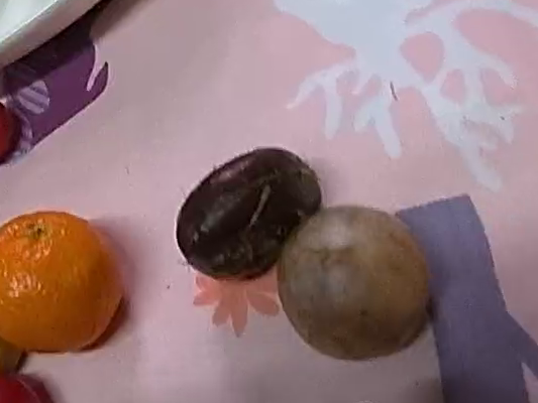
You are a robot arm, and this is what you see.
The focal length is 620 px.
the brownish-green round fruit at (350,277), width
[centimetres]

Close to 3.9 centimetres.

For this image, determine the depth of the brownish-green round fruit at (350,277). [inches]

Close to 5.8 inches.

